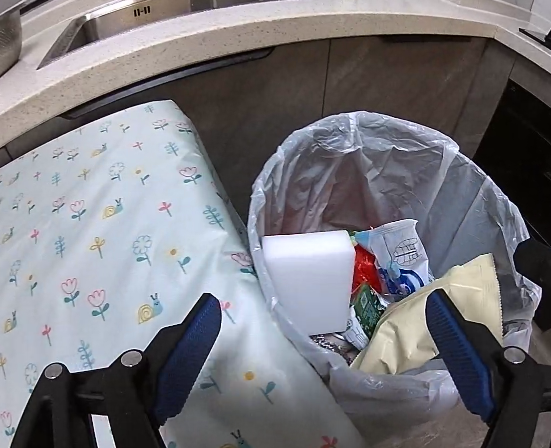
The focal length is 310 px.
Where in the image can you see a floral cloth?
(46, 265)

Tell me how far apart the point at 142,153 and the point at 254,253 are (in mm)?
166

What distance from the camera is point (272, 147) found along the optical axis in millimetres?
526

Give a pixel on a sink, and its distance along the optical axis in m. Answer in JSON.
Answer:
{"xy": [200, 5], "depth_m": 0.642}

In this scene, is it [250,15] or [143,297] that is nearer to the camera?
[143,297]

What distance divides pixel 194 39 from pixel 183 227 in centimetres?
24.4

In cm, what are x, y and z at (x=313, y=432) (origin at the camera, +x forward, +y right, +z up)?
(13.1, 1.5, -10.7)

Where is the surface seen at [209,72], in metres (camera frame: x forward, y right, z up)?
(0.367, -0.093, 0.197)

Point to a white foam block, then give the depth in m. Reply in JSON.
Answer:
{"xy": [308, 280], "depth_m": 0.227}

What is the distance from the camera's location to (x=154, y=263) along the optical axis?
7.76 inches

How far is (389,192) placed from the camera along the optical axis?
1.086ft

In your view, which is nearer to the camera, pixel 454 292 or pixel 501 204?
pixel 454 292

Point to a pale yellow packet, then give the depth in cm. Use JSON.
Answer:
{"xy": [413, 325], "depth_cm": 21.1}

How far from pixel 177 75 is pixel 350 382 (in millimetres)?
371

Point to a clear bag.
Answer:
(485, 190)

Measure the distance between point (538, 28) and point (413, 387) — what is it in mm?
1376

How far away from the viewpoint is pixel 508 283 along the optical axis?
209mm

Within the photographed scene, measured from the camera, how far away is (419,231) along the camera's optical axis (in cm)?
34.1

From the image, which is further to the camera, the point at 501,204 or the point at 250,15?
the point at 250,15

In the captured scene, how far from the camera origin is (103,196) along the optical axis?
238mm

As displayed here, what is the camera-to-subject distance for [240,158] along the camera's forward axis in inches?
20.07

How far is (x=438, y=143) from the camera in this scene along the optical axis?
0.26 metres
